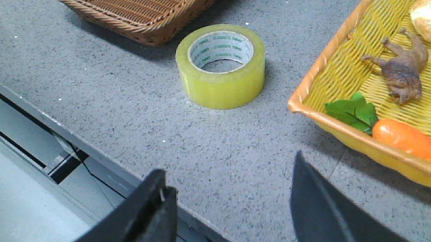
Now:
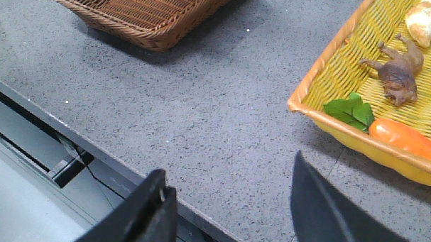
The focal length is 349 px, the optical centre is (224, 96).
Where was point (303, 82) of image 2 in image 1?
[304, 81]
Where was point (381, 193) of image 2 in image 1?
[384, 195]
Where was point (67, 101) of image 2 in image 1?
[60, 99]
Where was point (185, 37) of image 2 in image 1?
[182, 31]
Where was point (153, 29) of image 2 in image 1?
[148, 24]
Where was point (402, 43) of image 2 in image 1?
[406, 38]
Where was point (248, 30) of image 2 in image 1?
[247, 23]
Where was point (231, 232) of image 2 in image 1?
[229, 236]
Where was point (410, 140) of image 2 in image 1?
[415, 141]
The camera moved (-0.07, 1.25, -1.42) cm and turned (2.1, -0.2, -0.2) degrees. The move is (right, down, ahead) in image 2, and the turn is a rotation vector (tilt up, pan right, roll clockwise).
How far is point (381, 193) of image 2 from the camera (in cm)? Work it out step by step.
Match in image 1: (384, 195)
Lens distortion: small
Without the rotation = (384, 195) rotated by (-2.1, 0.2, 0.2) degrees = (387, 210)
Shift in y = 210 - 193 = 17 px
Pixels from centre = 210 - 96 = 114 px
Depth = (focal length × move down - pixels from centre × move ahead) / shift = (349 × 1.25 - 114 × (-1.42)) / 17 = (436.25 - (-161.88)) / 17 = 598.13 / 17 = 35.2 cm
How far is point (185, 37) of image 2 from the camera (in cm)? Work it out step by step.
Match in image 1: (182, 31)
Lens distortion: small
Without the rotation = (182, 31) rotated by (-2.1, 0.2, 0.2) degrees = (184, 44)
Shift in y = 44 - 37 = 7 px, too small to triangulate
Depth ≈ 55.8 cm
